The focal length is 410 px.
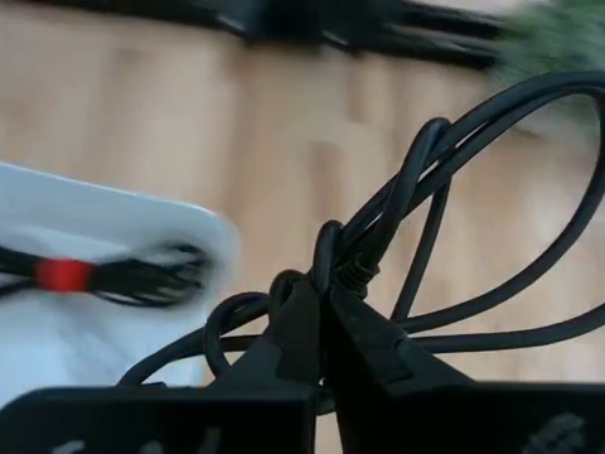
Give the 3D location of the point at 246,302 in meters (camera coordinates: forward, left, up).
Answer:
(0.127, 0.018, -0.024)

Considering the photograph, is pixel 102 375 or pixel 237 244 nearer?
pixel 102 375

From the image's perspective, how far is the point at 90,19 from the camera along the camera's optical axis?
403 millimetres

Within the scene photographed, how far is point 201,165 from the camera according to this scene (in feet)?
1.15

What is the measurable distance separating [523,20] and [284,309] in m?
0.40

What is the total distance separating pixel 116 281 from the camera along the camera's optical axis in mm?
283

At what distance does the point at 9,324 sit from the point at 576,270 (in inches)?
18.18

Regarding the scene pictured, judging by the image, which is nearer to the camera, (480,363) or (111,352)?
(111,352)

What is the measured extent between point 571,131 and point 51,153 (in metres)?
0.48

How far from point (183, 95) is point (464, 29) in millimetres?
328

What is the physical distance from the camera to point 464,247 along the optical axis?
36.3cm

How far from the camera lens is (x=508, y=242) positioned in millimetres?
374

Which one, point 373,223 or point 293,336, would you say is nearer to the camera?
point 293,336

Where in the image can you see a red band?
(62, 274)

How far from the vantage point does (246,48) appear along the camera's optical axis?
1.388ft

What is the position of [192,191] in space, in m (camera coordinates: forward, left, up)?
(0.338, 0.093, 0.030)

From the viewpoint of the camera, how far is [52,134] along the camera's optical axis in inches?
13.26

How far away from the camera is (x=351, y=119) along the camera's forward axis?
0.41 meters
